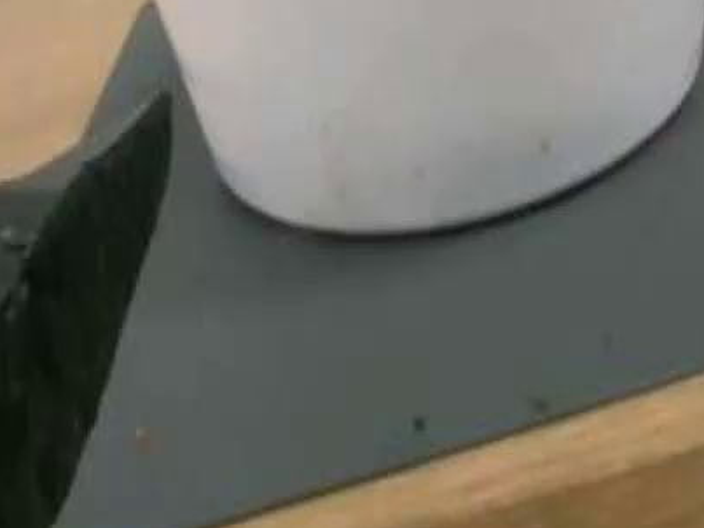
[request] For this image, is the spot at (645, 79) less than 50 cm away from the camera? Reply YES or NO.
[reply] YES
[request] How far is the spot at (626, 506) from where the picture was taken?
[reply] The depth is 19.5 cm.
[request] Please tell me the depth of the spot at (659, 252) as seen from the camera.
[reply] About 22.9 cm.
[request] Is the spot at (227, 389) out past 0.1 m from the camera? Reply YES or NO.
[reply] YES
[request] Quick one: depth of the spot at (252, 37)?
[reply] The spot at (252, 37) sits about 24.3 cm away.
